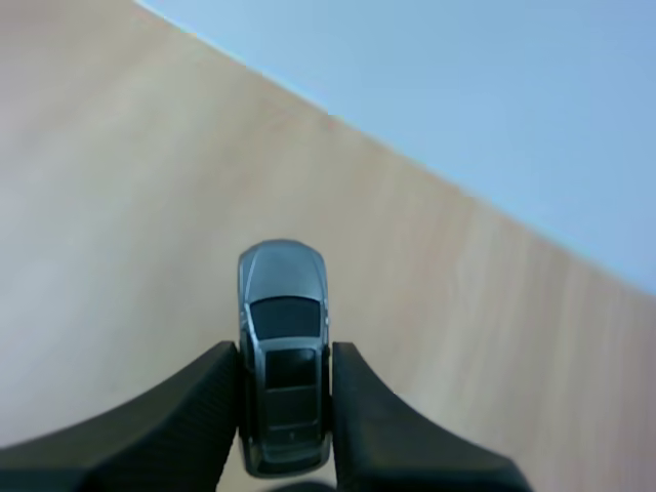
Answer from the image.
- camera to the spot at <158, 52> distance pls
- 11.4 inches or so.
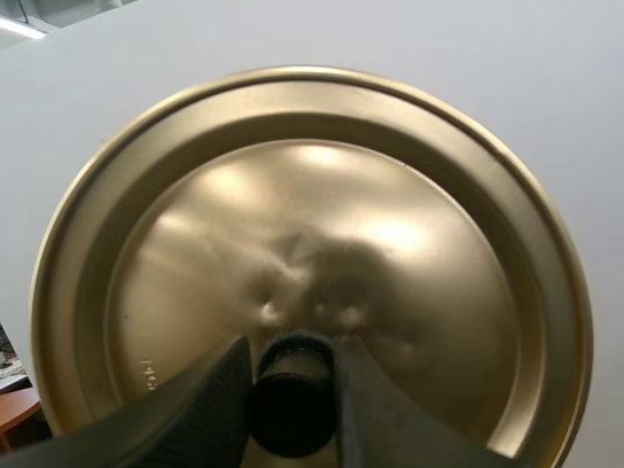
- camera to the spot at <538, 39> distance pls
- 17.1 inches or so.
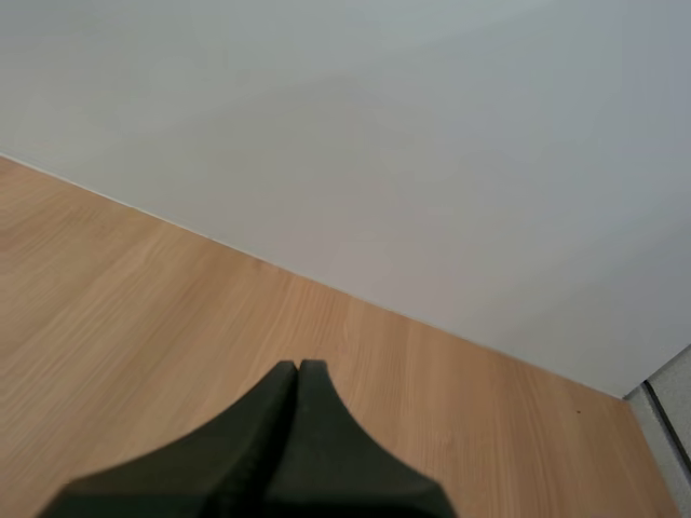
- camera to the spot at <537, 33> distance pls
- 13.9 inches or so.
